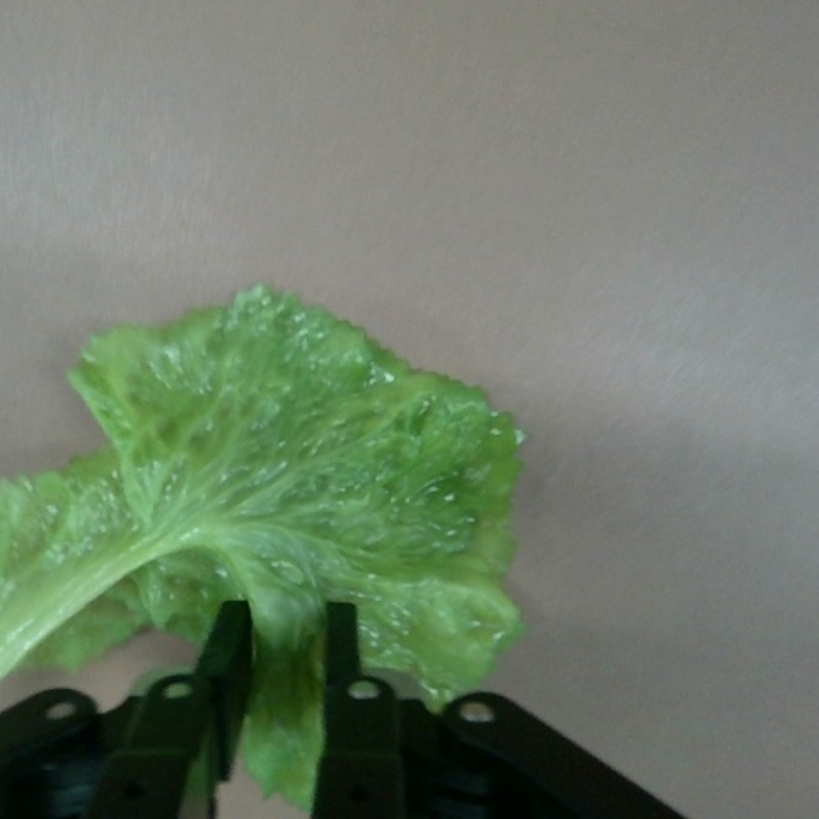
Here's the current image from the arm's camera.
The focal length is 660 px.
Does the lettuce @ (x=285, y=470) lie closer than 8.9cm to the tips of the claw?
Yes
